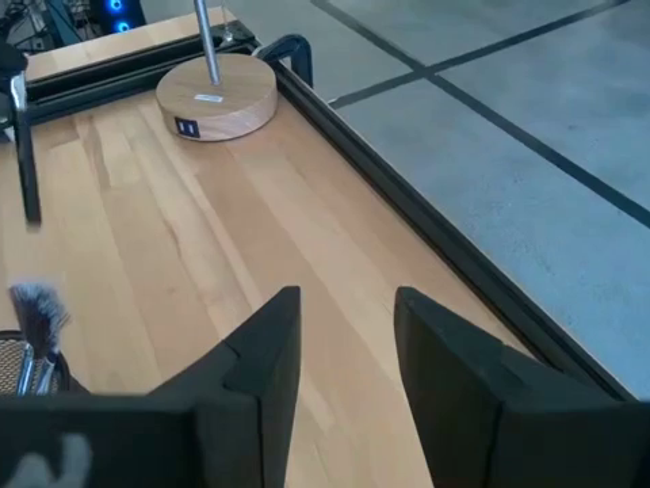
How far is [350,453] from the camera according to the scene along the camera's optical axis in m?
0.289

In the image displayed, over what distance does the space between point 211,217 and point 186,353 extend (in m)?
0.145

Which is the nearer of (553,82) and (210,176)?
(210,176)

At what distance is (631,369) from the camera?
1327 millimetres

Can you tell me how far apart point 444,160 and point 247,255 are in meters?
1.728

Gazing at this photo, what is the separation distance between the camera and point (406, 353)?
9.6 centimetres

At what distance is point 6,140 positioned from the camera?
1.697ft

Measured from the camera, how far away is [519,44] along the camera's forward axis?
2.694 meters

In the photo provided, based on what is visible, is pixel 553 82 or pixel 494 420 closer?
pixel 494 420

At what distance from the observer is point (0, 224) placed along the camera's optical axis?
1.400ft

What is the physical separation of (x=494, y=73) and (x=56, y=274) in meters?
2.582

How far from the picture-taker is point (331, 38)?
2.798 metres

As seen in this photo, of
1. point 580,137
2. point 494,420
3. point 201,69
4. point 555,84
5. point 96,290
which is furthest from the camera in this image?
point 555,84

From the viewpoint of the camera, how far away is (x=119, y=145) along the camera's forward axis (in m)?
0.508

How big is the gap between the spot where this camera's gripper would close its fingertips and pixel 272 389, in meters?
0.042

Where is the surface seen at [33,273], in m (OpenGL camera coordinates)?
(-0.265, -0.026, -0.387)

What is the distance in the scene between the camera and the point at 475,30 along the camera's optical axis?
9.258 ft

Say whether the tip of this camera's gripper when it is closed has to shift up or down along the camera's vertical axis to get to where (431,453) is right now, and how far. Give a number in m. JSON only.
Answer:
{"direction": "down", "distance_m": 0.021}

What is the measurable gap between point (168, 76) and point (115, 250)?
254mm

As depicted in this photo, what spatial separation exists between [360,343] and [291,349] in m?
0.261

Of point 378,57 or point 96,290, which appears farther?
point 378,57

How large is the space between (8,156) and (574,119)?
2.355 m

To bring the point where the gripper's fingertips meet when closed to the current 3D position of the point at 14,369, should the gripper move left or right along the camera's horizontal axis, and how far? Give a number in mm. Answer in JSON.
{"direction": "left", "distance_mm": 178}

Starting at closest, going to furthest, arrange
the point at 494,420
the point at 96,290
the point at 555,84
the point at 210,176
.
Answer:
the point at 494,420 → the point at 96,290 → the point at 210,176 → the point at 555,84

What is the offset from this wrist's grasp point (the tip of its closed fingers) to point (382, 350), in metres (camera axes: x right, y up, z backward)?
(0.037, -0.062, -0.228)

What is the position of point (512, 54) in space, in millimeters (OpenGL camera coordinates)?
(1092, 1103, -2612)

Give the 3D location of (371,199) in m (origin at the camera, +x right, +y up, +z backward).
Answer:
(0.046, 0.044, -0.444)
